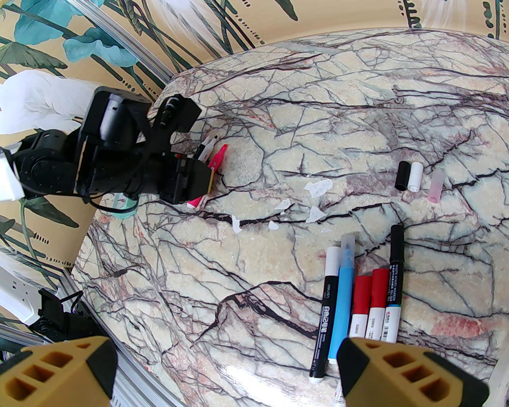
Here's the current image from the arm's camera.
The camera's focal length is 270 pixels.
**Say left or right: where is the gripper relative to the pale pink pen cap located at x=439, y=175 in the picture?**
Left

**gripper close to the white cap located at x=416, y=170: should it move right or left to line up?**
Right

